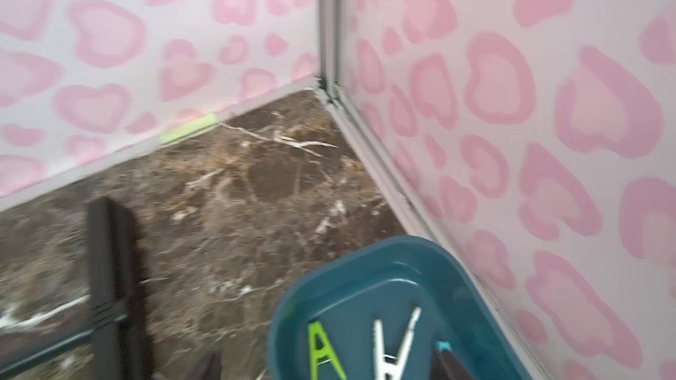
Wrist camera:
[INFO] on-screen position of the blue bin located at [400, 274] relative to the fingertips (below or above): above
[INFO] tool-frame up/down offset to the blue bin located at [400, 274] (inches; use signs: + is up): -6.1
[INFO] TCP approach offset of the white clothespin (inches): 4.4
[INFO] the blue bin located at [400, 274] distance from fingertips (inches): 9.6
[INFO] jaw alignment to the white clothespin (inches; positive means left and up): [-2.0, -7.6]
